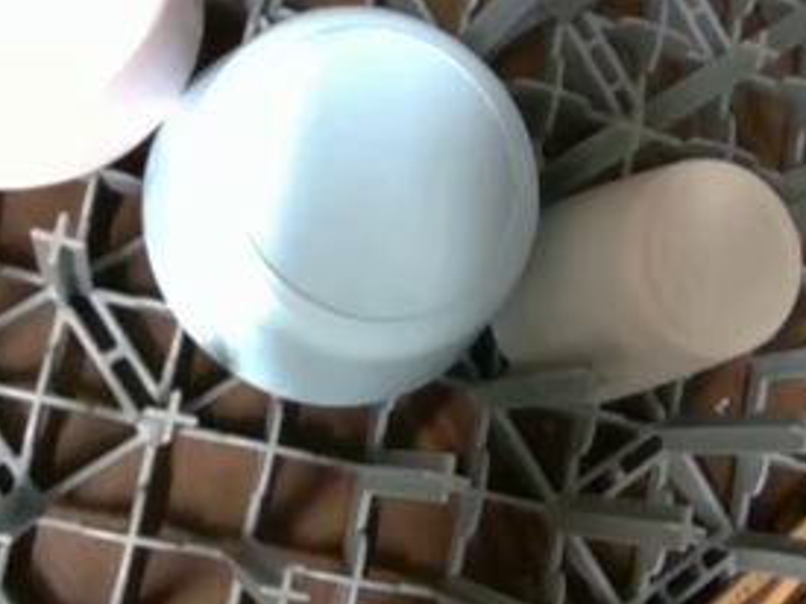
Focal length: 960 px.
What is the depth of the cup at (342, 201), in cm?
26.9
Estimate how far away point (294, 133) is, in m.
0.250
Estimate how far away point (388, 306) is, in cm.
25.3
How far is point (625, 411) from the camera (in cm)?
36.1
